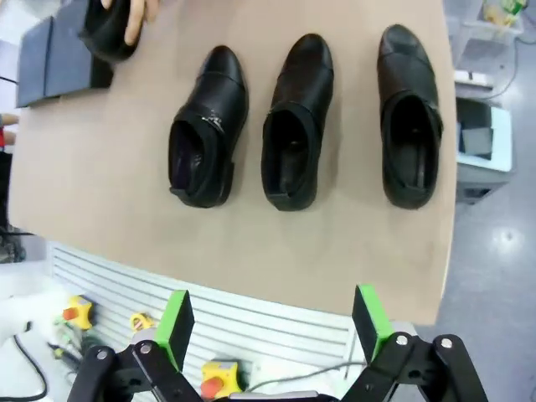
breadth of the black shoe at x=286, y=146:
71 millimetres
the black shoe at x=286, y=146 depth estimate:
418 millimetres
